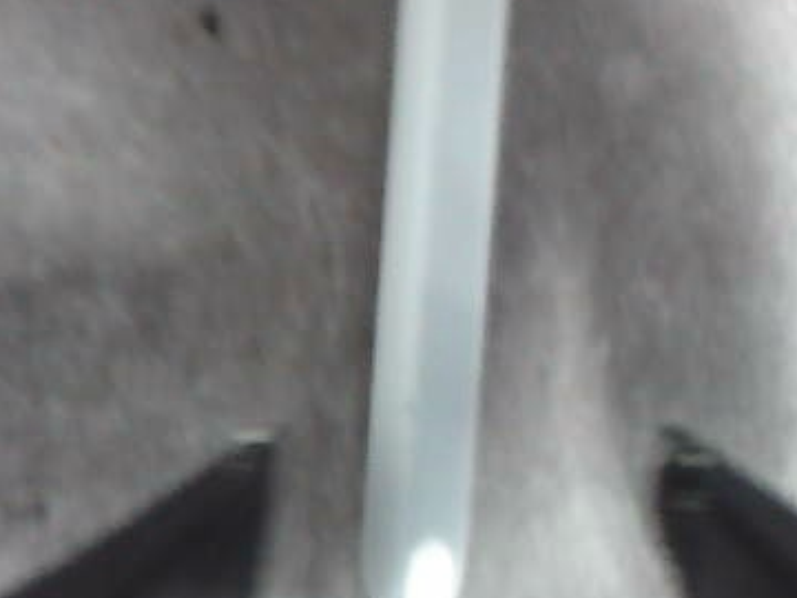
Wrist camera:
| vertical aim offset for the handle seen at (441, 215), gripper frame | Up 2.6 centimeters. |
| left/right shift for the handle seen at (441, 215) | Left 0.4 centimeters. |
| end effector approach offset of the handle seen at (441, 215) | 2.8 centimeters. |
